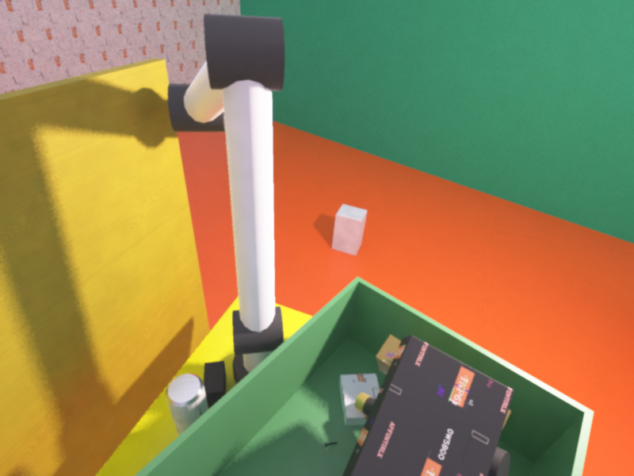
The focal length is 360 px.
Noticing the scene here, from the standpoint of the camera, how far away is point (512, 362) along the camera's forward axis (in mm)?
1661

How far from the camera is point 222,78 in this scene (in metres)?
0.400

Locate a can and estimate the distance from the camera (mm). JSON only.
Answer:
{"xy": [186, 400], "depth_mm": 518}

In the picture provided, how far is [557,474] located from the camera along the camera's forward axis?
0.485 meters

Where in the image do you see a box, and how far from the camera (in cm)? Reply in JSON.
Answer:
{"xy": [351, 393], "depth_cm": 65.6}

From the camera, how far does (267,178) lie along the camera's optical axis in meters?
0.478

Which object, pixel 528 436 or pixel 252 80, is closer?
pixel 252 80

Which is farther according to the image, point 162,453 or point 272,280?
point 272,280

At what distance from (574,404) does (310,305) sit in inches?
54.99

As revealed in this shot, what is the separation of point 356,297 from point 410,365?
256mm

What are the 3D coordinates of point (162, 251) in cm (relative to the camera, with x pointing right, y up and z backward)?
(-32.0, -2.9, -75.6)

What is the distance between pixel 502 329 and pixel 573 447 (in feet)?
4.814

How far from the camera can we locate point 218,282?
1938 millimetres

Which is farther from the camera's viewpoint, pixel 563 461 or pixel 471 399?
pixel 563 461

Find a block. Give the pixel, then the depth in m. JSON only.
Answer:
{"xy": [214, 381], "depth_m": 0.633}

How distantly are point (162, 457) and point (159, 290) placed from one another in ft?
1.362

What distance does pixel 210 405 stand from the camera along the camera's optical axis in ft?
2.104

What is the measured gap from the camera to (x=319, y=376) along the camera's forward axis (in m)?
0.708

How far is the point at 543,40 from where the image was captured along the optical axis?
230.4cm

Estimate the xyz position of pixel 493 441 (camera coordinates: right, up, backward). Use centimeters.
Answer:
(21.2, -24.5, -43.8)
